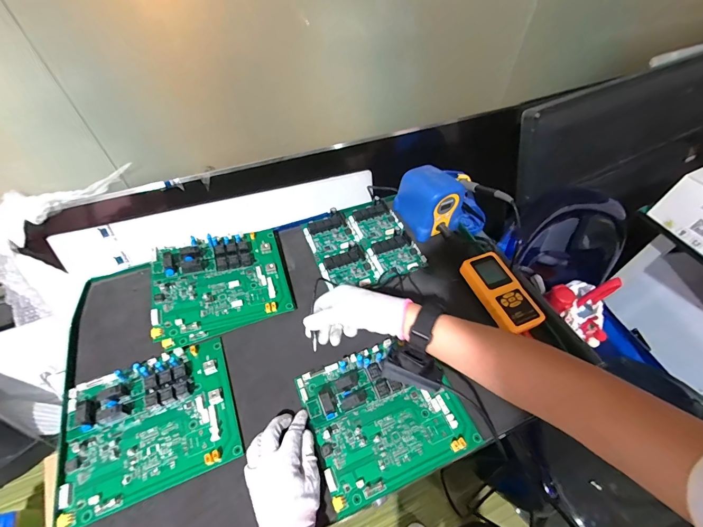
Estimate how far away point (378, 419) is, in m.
0.44
